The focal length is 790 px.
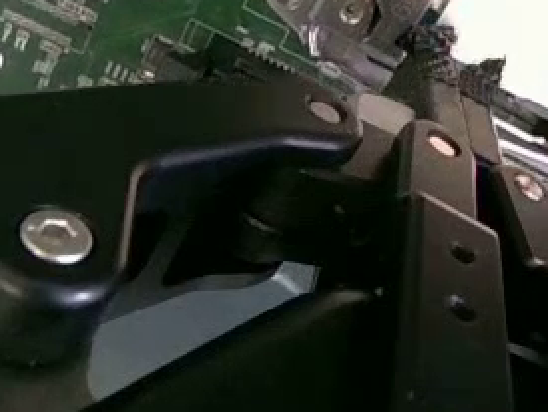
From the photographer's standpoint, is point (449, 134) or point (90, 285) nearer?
point (90, 285)

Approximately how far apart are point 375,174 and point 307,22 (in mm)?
61

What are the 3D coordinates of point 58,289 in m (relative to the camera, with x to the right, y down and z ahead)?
(-0.018, 0.007, 0.071)

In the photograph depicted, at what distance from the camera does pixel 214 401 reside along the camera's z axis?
71mm

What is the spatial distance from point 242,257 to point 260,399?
0.04 metres

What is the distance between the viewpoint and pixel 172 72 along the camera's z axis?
0.546 ft

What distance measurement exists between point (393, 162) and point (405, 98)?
34 mm

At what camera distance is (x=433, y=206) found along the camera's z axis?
97mm

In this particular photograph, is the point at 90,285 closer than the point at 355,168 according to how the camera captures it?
Yes

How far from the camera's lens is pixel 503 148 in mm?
173

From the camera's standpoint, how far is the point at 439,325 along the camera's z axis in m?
0.08

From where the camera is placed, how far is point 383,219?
0.339ft

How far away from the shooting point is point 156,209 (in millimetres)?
94

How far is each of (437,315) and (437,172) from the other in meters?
0.04

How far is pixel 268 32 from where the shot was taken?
0.553 feet

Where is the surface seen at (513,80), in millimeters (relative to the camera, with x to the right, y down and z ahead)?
(50, -26, 159)

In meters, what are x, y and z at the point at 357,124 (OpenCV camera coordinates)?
(0.012, -0.012, 0.115)

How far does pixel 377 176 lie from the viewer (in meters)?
0.11
